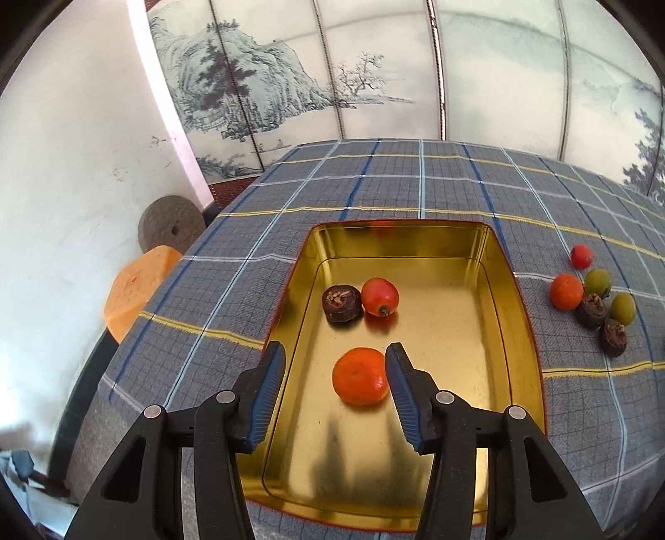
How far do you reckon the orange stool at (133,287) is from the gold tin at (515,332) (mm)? The estimated distance from the gold tin at (515,332) to the orange stool at (133,287) is 887mm.
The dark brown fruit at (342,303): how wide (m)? To fit around the dark brown fruit at (342,303), the fingers should spread 0.033m.
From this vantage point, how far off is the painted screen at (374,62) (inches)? Along the camera's viewing axis, the painted screen at (374,62) is 27.3in out.
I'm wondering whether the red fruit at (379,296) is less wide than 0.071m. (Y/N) Y
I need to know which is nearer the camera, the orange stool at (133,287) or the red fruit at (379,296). Of the orange stool at (133,287) and the red fruit at (379,296), the camera is closer to the red fruit.
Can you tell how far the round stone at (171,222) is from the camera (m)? The round stone at (171,222) lies at roughly 1.273m from the camera.
